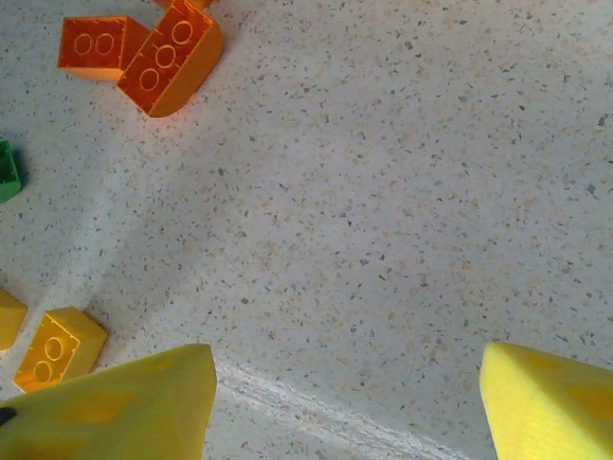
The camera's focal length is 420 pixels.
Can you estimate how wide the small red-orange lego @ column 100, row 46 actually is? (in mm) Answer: 36 millimeters
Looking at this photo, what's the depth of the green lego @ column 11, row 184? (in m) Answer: 0.266 meters
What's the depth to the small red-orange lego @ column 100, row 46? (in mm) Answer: 241 millimeters
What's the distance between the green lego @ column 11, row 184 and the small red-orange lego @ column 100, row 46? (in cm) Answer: 11.1 centimeters
